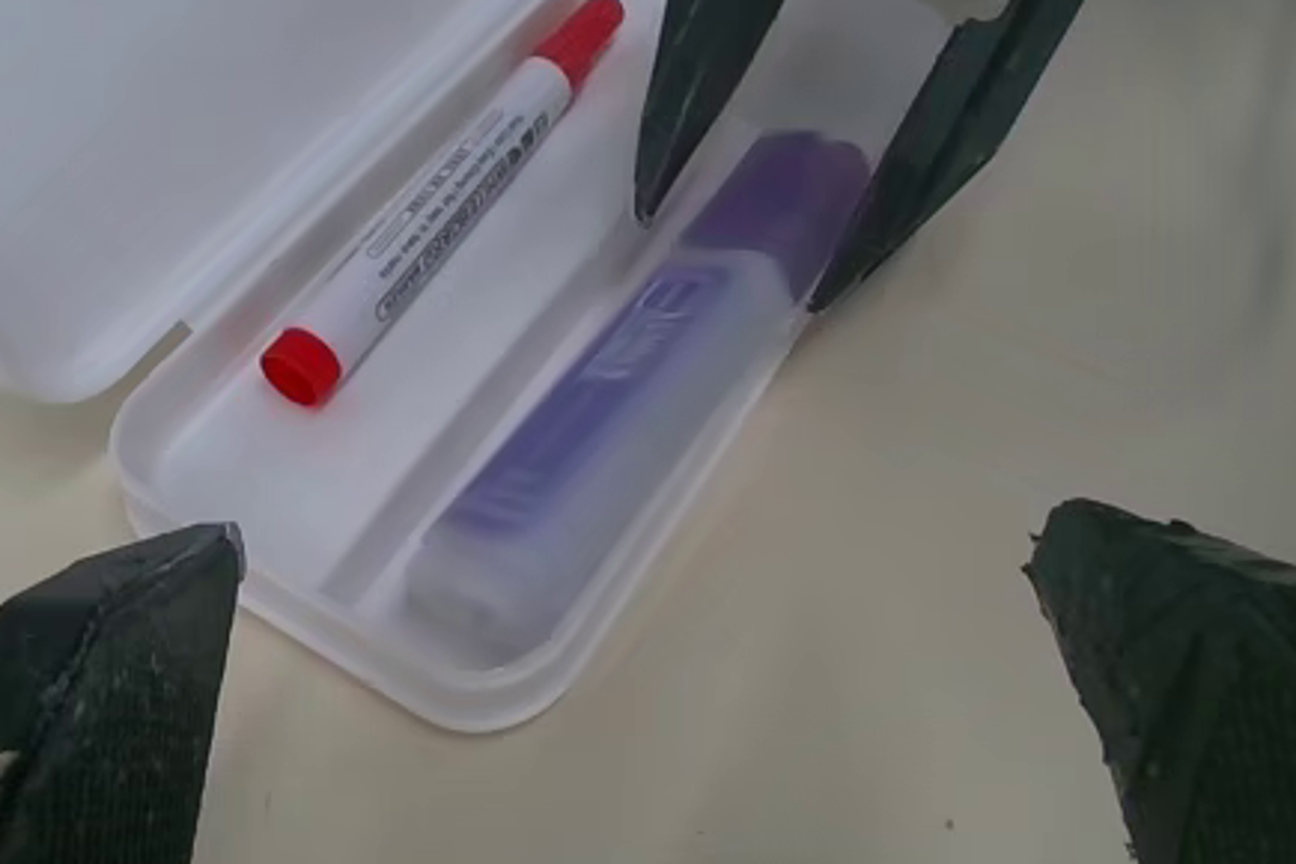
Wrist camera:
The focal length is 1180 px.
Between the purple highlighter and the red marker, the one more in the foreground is the purple highlighter.
